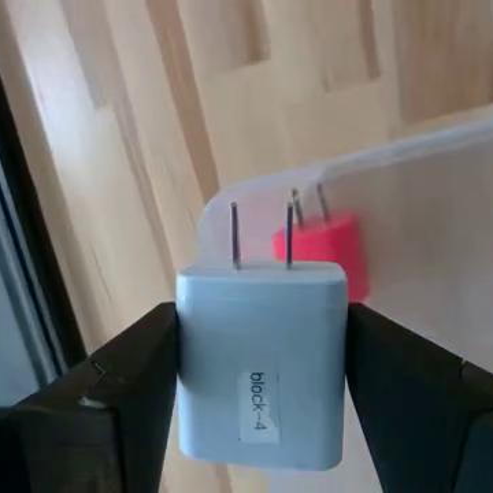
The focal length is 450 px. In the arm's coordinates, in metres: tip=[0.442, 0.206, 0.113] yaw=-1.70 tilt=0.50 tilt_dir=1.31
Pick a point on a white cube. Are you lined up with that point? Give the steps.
White cube: pixel (263, 359)
Going straight down, the gripper lands at: (271, 327)
Gap right in the image ≈ 0.004 m
Gap up in the image ≈ 0.001 m
Image right, in the arm's axes = (cos(yaw), sin(yaw)) = (cos(-1.70), sin(-1.70)) = (-0.129, -0.992)
Image up, in the arm's axes = (-sin(yaw), cos(yaw)) = (0.992, -0.129)
Move = gap right * image right + gap up * image up = 0.004 * (-0.129, -0.992) + 0.001 * (0.992, -0.129) = (0.000, -0.004) m
New position = tip + move = (0.442, 0.206) + (0.000, -0.004) = (0.442, 0.202) m
Distance to move = sqrt(0.000^2 + (-0.004)^2) = 0.004 m
Lined up (within 0.02 m)? 0.004 < 0.02, so yes
